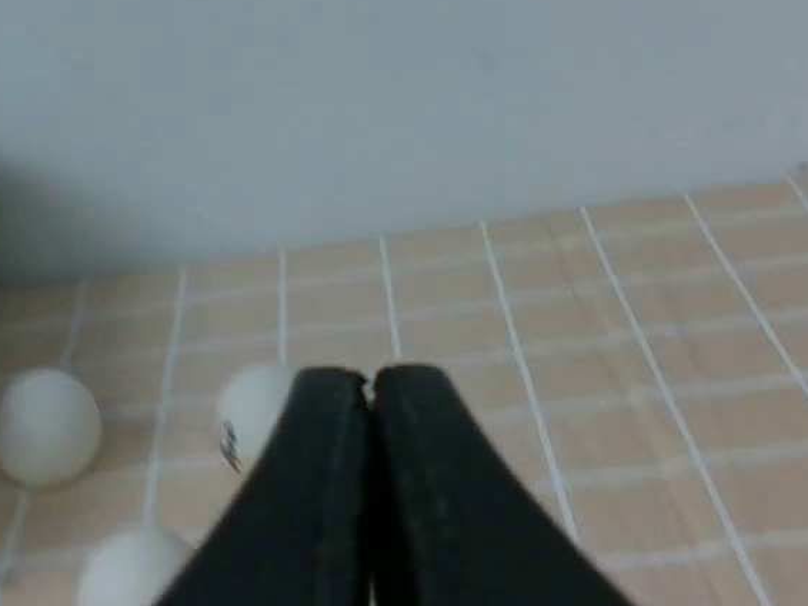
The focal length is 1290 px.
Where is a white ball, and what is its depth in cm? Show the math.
Position in the image: (49, 422)
Edges: (46, 370), (46, 485)
Size in pixels = 485 - 370 = 115 px
Real size: about 4.1 cm
Distance from the camera = focal length * real size / size in pixels = 1290 * 4.1 / 115 = 46.0 cm
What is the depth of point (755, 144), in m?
0.60
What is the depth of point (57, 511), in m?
0.46
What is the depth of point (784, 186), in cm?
60.1
